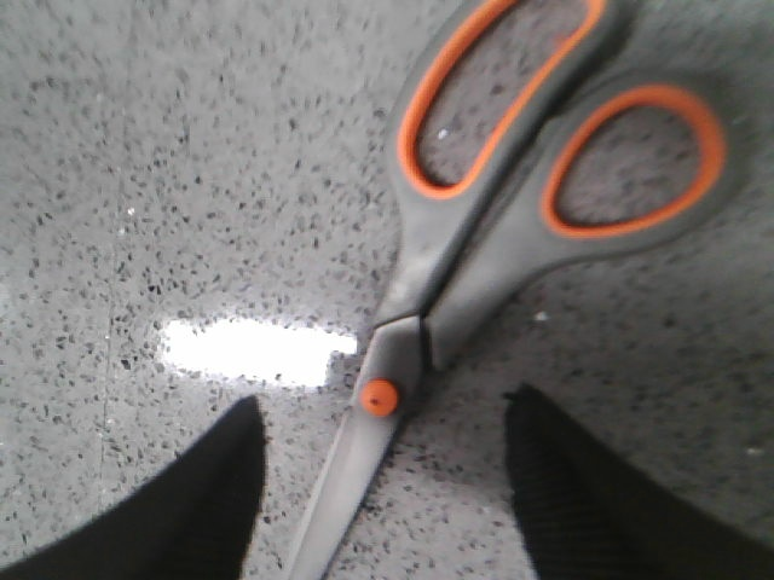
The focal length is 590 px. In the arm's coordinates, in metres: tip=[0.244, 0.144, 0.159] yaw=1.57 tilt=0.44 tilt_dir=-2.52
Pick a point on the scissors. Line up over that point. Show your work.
Scissors: pixel (444, 293)
Going straight down, the gripper lands at: (440, 388)
Error right in the picture ≈ 0.003 m
Error up in the picture ≈ 0.027 m
Picture right, in the arm's axes = (cos(yaw), sin(yaw)) = (cos(1.57), sin(1.57)) = (0.001, 1.000)
Picture up, in the arm's axes = (-sin(yaw), cos(yaw)) = (-1.000, 0.001)
Move = error right × picture right + error up × picture up = 0.003 × (0.001, 1.000) + 0.027 × (-1.000, 0.001) = (-0.027, 0.003) m
New position = tip + move = (0.244, 0.144) + (-0.027, 0.003) = (0.217, 0.147) m
Distance to move = √((-0.027)² + 0.003²) = 0.027 m
Lined up before the move (within 0.02 m)? 0.027 ≥ 0.02, so no
